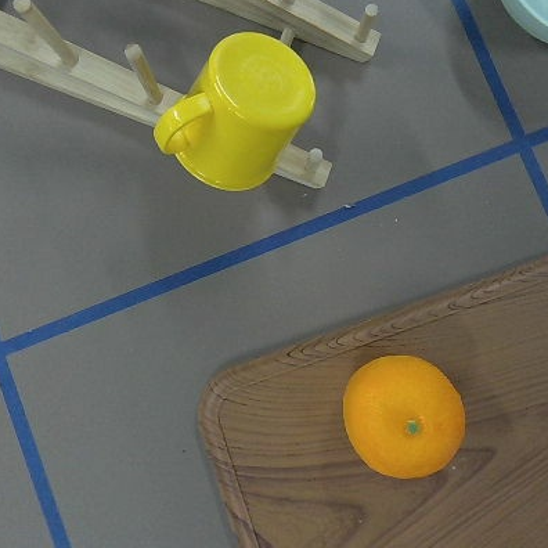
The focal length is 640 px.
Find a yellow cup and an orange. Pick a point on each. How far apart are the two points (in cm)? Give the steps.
Yellow cup: at (249, 101), depth ≈ 35.1 cm
Orange: at (403, 408), depth ≈ 38.2 cm
Gap across the image ≈ 19.9 cm
Depth gap = 38.2 - 35.1 = 3.1 cm
Straight-line distance = √(gap across the image² + depth gap²) = √(19.9² + 3.1²) = 20.1 cm
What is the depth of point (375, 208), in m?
0.460
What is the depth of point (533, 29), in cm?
43.1
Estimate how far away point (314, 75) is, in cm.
47.0
